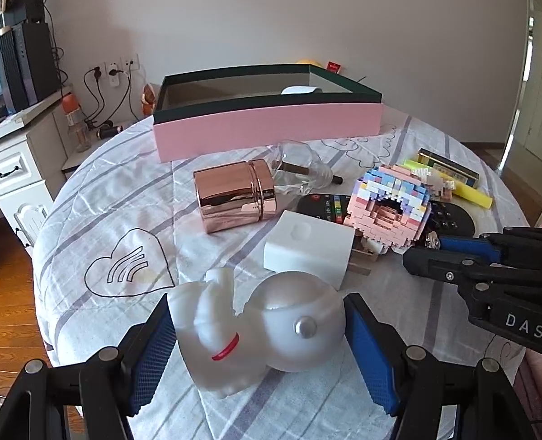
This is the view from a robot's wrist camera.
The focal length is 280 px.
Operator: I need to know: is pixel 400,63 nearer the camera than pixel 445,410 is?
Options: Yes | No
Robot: No
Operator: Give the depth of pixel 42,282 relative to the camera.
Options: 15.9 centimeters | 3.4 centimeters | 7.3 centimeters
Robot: 15.9 centimeters
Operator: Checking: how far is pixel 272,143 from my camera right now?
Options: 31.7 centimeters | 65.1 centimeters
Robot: 31.7 centimeters
